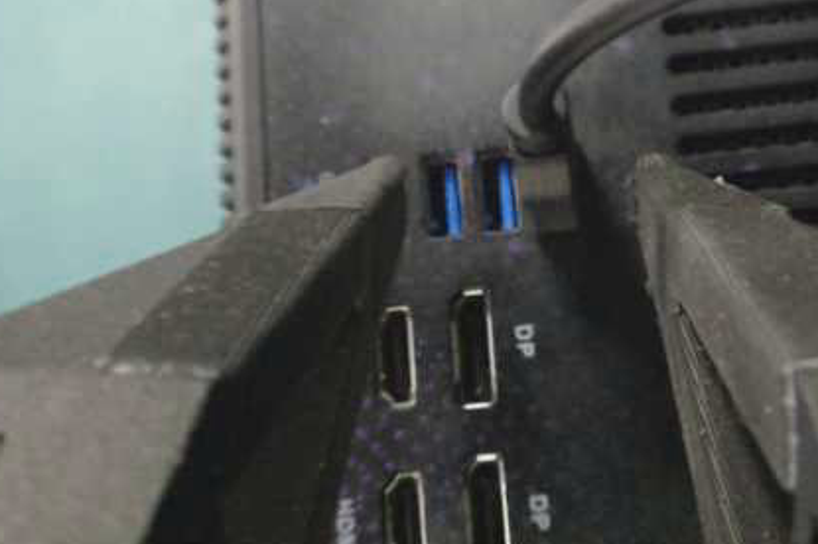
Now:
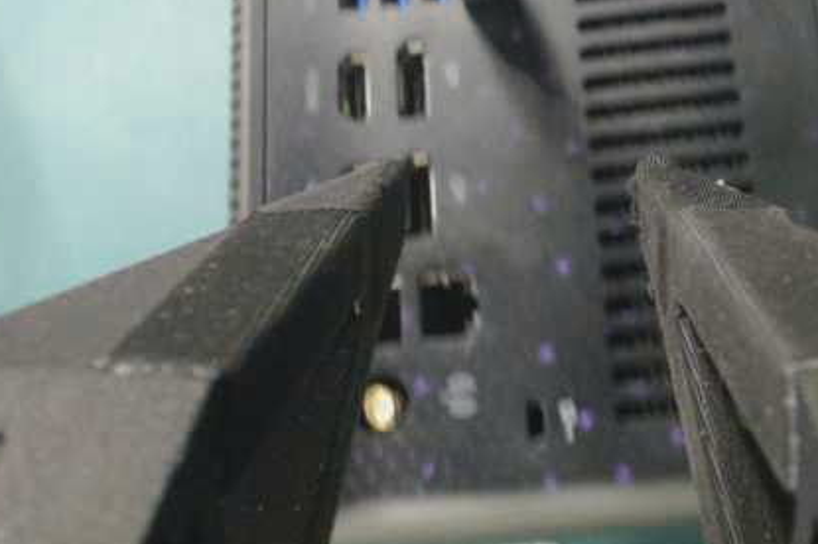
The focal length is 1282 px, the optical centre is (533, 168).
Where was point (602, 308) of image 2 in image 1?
out of view
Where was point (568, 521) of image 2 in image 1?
out of view
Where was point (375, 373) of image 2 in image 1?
out of view
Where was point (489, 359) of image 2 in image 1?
out of view
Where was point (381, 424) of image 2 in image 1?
out of view
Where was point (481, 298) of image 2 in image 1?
out of view
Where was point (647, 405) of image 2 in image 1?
out of view
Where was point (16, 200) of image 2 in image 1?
out of view
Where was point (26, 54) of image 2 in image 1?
out of view
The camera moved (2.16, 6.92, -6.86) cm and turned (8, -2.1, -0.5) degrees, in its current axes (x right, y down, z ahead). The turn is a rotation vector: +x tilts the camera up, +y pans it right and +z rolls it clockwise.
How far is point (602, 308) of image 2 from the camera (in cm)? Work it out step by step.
In image 1: out of view, so can't triangulate
Depth ~ 23.3 cm
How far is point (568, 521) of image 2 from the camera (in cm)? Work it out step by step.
In image 1: out of view, so can't triangulate
Depth ~ 22.4 cm
